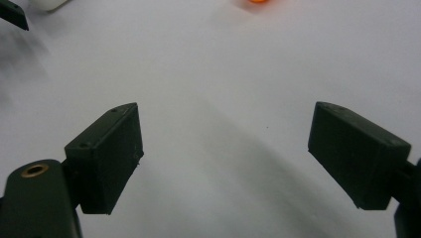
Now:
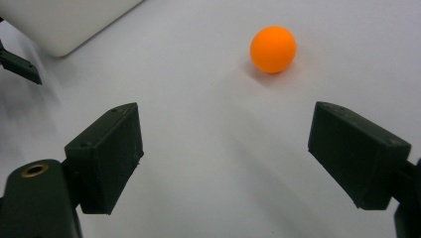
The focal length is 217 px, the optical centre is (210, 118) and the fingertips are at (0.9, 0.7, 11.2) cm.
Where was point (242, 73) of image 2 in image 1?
[232, 6]
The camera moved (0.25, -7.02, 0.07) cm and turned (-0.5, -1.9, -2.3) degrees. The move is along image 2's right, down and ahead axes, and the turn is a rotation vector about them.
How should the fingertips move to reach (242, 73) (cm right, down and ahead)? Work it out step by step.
In image 1: (232, 6)
Lens distortion: small
With the camera's turn undone = (232, 6) rotated by (0.5, 1.9, 2.3) degrees = (244, 4)
Disparity in y = 4 - 73 = -69 px
Pixels from centre = 4 - 118 = -114 px
Depth = (focal length × move down - pixels from centre × move ahead) / disparity = (217 × (-7.02) - (-114) × 0.07) / (-69) = (-1523.34 - (-7.98)) / (-69) = -1515.36 / (-69) = 22.0 cm
Right of the camera = (x - centre x) × depth / focal length = (242 - 210) × 22.0 / 217 = 3.2 cm
Down from the camera = (y - centre y) × depth / focal length = (73 - 118) × 22.0 / 217 = -4.6 cm
Offset = (right, down, depth) - fingertips = (3.2, -4.6, 22.0) - (0.9, 0.7, 11.2) = (2.3, -5.3, 10.8) cm
If I closed now, would that point be between the fingertips? no
